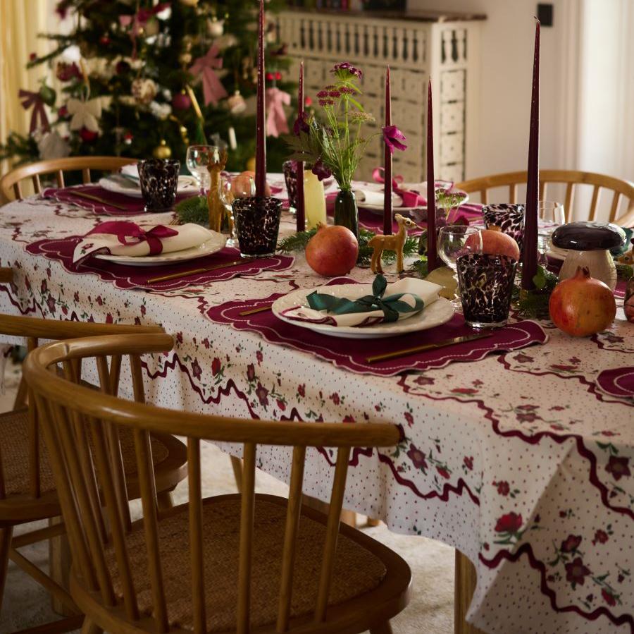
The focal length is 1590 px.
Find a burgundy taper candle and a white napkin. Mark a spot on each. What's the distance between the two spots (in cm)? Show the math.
Burgundy taper candle: pixel (532, 175), depth: about 239.3 cm
White napkin: pixel (373, 315), depth: about 236.4 cm
Offset across the image: about 32.0 cm
Depth offset = 239.3 - 236.4 = 2.9 cm
Total distance = sqrt(offset across the image^2 + depth offset^2) = sqrt(32.0^2 + 2.9^2) = 32.1 cm
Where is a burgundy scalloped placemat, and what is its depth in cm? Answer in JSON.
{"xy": [364, 349], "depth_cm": 232.5}
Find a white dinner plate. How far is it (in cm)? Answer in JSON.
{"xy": [365, 332], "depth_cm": 232.4}
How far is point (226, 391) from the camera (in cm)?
246.4
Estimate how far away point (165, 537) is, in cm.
237.0
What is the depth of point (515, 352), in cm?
229.8
